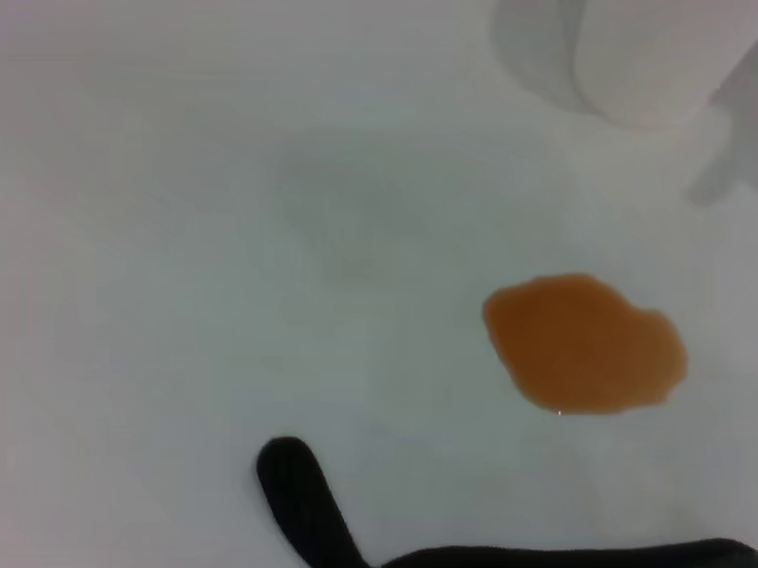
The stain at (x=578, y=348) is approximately 6.1 centimetres in width.
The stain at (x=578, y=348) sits 26.5 centimetres from the camera.
